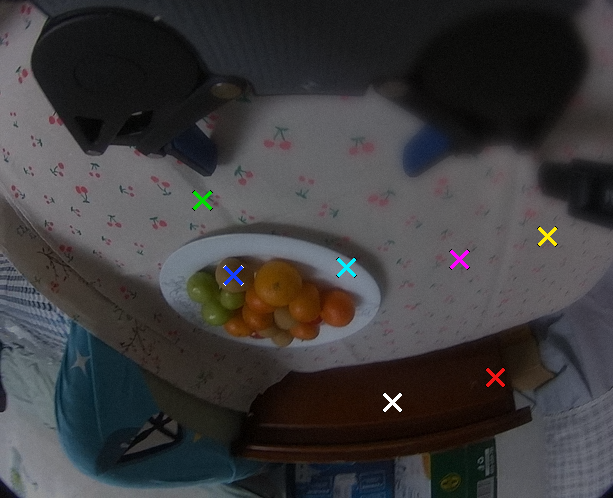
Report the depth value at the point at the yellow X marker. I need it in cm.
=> The point at the yellow X marker has a depth from the camera of 20.1 cm.
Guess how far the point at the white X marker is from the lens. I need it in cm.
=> The point at the white X marker lies at roughly 38.7 cm from the camera.
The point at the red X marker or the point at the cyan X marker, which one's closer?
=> Of the point at the cyan X marker and the point at the red X marker, the camera is closer to the point at the cyan X marker.
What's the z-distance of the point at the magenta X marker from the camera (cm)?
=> Looking through the camera, the point at the magenta X marker is about 22.7 cm away.
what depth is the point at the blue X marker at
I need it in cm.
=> Looking through the camera, the point at the blue X marker is about 20.4 cm away.
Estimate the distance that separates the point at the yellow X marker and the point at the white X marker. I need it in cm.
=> The direct distance between the point at the yellow X marker and the point at the white X marker works out to 33.4 cm.
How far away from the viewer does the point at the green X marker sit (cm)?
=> Seen from the camera, the point at the green X marker lies at a depth of 17.6 cm.
